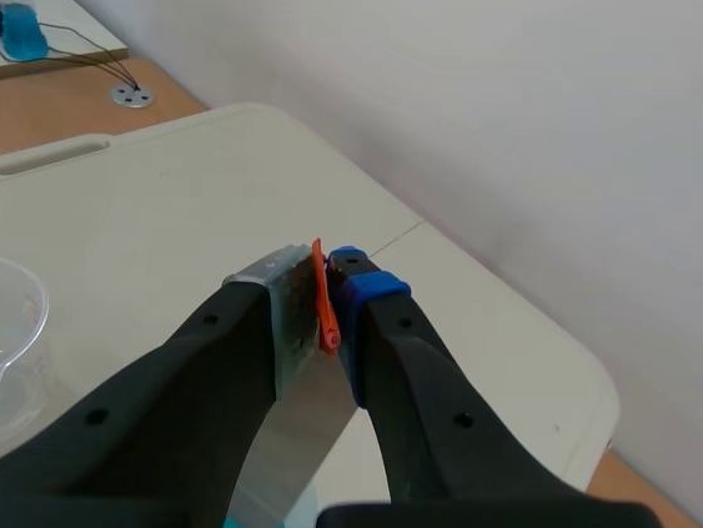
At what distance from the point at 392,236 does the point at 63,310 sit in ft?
1.000

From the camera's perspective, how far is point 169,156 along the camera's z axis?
50.6 cm

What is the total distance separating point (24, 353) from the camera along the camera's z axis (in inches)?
10.01

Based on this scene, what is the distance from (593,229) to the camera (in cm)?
57.4

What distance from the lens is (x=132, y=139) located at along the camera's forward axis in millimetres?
506

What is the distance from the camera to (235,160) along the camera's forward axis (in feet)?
1.743

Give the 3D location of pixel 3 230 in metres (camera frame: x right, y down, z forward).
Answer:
(-0.279, -0.027, 0.396)

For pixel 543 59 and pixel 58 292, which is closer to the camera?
pixel 58 292

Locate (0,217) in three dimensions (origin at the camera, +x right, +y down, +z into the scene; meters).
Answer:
(-0.285, -0.038, 0.403)

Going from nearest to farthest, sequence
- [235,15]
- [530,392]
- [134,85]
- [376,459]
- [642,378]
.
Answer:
[376,459]
[530,392]
[642,378]
[235,15]
[134,85]

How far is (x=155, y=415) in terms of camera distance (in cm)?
6.8

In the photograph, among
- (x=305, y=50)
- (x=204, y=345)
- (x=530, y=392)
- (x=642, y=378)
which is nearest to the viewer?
(x=204, y=345)

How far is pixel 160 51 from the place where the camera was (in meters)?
0.975

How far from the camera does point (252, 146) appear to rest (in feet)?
1.824

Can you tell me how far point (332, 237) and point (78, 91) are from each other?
672 mm

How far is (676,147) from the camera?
1.583ft

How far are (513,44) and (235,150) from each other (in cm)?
33.5

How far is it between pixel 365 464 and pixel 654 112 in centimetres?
44.4

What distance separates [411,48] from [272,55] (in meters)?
0.266

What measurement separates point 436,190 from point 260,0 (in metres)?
0.403

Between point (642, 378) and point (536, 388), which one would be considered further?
point (642, 378)

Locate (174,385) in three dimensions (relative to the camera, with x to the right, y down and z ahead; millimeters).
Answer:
(-26, 18, 73)

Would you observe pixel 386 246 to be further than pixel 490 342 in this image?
Yes
